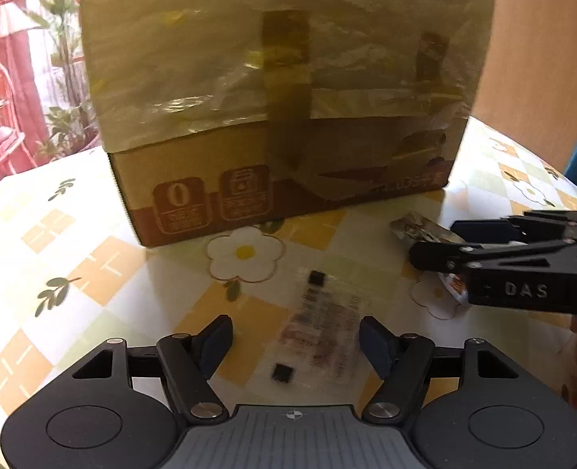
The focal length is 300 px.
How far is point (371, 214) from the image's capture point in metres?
0.249

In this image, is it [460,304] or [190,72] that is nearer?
[190,72]

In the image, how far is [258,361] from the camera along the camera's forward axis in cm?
15.1

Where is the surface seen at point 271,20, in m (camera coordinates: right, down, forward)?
(-0.010, -0.115, 0.132)

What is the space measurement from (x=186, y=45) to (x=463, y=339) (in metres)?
0.235

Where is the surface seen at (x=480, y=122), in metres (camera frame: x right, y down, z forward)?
(0.382, -0.230, 0.482)

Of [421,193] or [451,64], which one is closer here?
[451,64]

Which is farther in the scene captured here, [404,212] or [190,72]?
[404,212]

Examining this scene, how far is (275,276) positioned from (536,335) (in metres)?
0.201

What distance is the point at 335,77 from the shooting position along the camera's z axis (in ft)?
0.545

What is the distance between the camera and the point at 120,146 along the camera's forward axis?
0.495ft

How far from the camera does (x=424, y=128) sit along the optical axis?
8.52 inches

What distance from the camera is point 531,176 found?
1.084ft

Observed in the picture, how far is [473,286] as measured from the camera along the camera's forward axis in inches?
4.82

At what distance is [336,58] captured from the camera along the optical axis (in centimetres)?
15.8

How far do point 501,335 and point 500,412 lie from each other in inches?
5.95

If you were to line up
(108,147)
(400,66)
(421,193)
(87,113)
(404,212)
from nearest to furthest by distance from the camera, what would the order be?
1. (108,147)
2. (400,66)
3. (404,212)
4. (421,193)
5. (87,113)

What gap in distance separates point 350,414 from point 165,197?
0.570 feet

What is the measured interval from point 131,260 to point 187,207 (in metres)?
0.061

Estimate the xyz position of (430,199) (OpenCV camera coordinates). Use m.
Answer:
(0.139, -0.036, 0.269)

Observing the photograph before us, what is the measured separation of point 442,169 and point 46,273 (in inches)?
14.55

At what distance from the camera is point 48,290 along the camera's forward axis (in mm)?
175

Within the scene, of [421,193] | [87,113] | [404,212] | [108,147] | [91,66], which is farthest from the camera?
[87,113]
